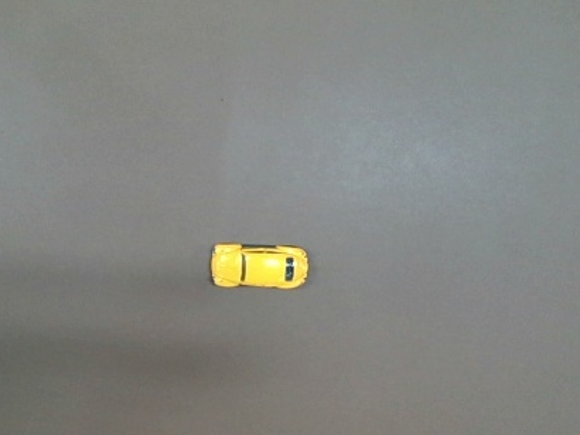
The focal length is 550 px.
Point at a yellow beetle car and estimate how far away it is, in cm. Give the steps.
Pixel: (239, 264)
Endpoints: (211, 265), (307, 267)
Apparent size = sqrt((307 - 211)^2 + (267 - 265)^2) = 96 px
Physical size: about 10.3 cm
Distance = focal length * physical size / apparent size = 550 * 10.3 / 96 = 59.0 cm
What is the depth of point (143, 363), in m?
0.635
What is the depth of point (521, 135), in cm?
58.5
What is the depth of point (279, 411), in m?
0.639
